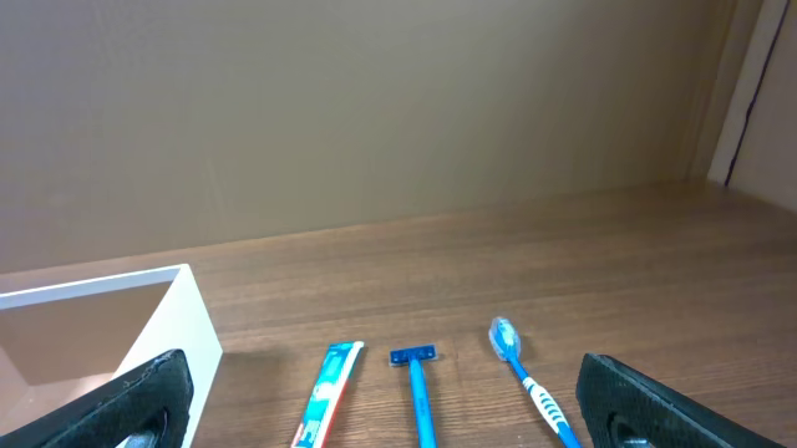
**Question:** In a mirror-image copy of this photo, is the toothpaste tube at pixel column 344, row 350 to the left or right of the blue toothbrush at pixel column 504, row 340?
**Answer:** Right

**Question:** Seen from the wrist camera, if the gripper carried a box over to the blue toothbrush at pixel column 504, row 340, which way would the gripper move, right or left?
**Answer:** Right

